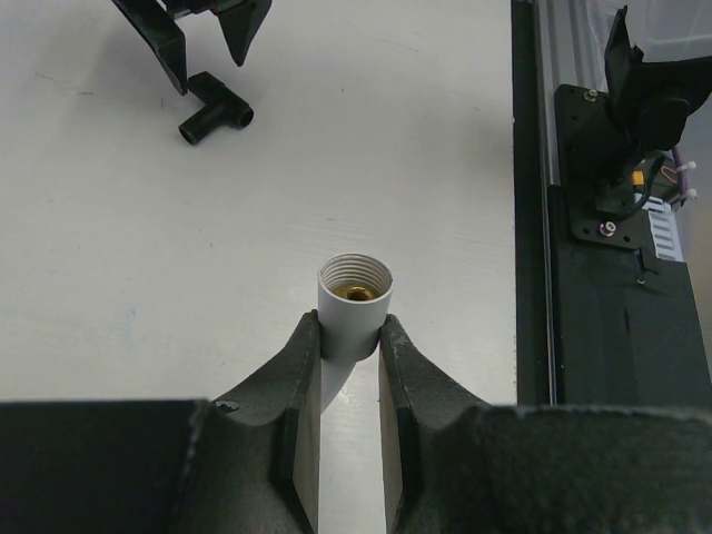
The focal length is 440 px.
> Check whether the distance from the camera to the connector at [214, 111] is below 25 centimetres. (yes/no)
No
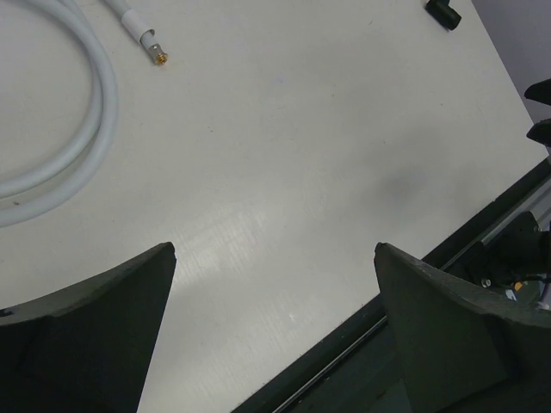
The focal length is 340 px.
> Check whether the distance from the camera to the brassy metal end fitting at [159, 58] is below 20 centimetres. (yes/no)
No
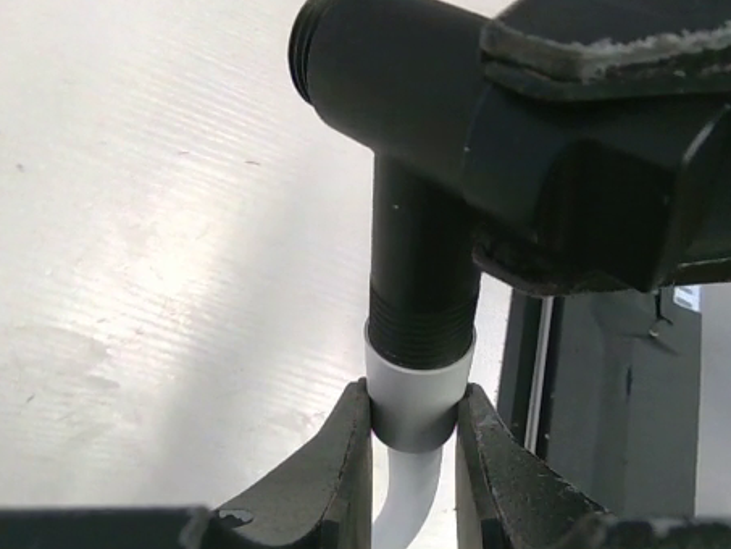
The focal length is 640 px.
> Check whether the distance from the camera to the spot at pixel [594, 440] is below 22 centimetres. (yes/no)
No
